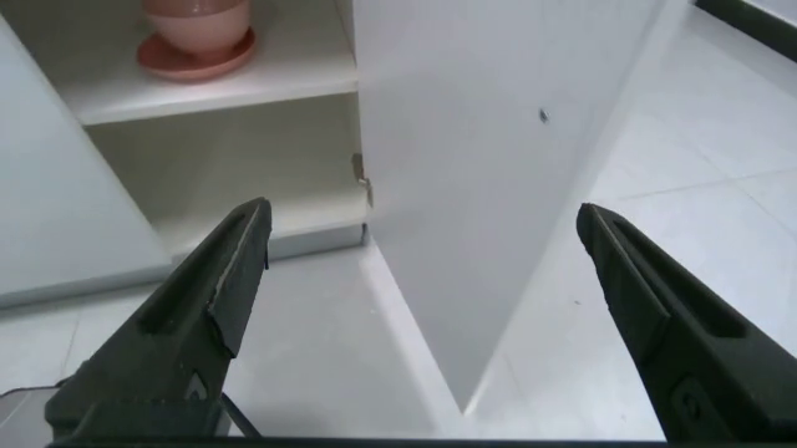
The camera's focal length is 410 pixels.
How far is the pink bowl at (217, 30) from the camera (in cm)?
57.1
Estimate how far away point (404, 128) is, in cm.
48.5
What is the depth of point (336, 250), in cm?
89.3
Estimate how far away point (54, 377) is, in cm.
71.1
